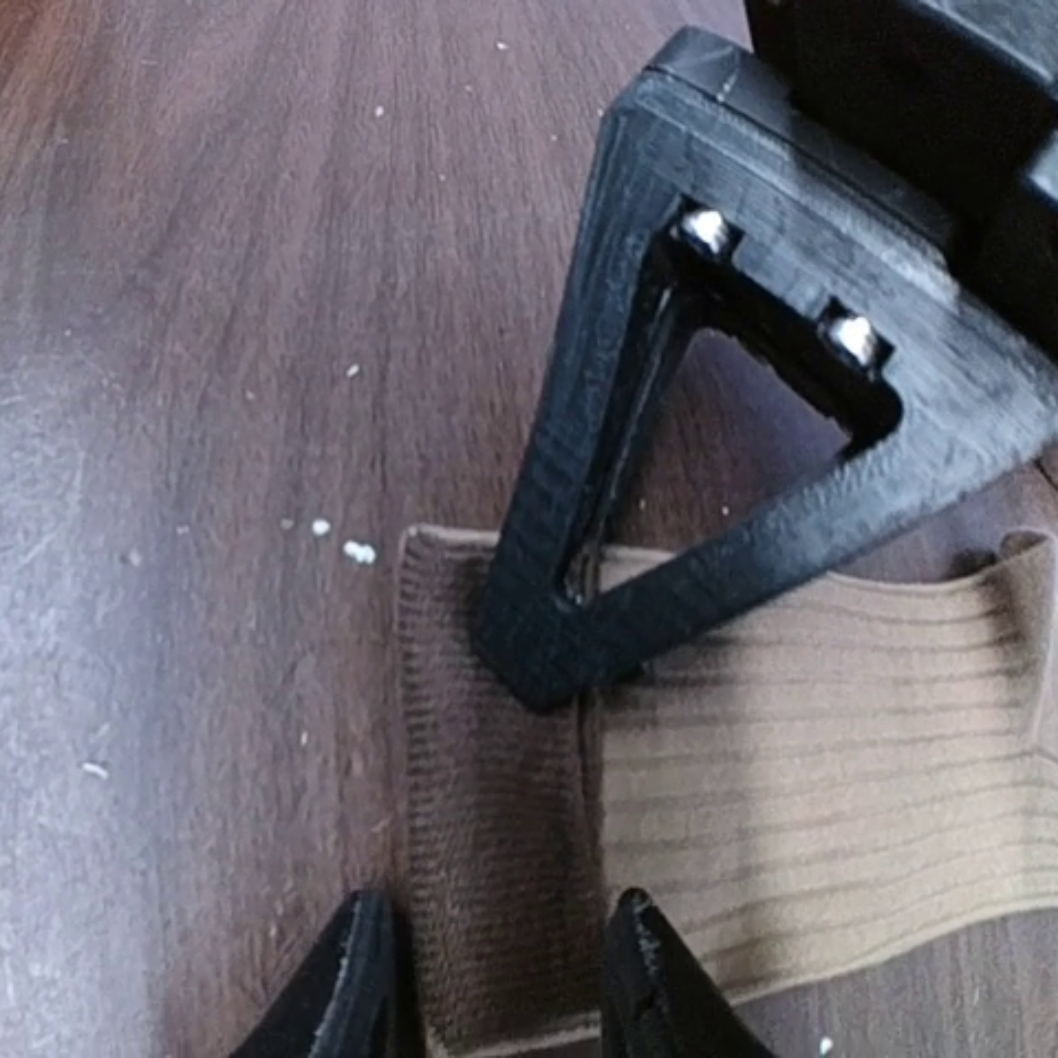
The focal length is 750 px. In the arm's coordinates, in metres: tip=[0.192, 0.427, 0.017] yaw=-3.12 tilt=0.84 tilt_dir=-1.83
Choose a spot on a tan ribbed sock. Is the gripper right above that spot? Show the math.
Tan ribbed sock: at (873, 770)
Going straight down, the gripper lands at: (486, 919)
Gap right in the picture ≈ 0.077 m
Gap up in the picture ≈ 0.018 m
Picture right, in the arm's axes = (cos(yaw), sin(yaw)) = (cos(-3.12), sin(-3.12)) = (-1.000, -0.022)
Picture up, in the arm's axes = (-sin(yaw), cos(yaw)) = (0.022, -1.000)
Move = gap right · picture right + gap up · picture up = 0.077 · (-1.000, -0.022) + 0.018 · (0.022, -1.000) = (-0.077, -0.020) m
New position = tip + move = (0.192, 0.427) + (-0.077, -0.020) = (0.115, 0.407) m
Length of the move = √((-0.077)² + (-0.020)²) = 0.080 m
Lined up (within 0.02 m)? 0.080 ≥ 0.02, so no
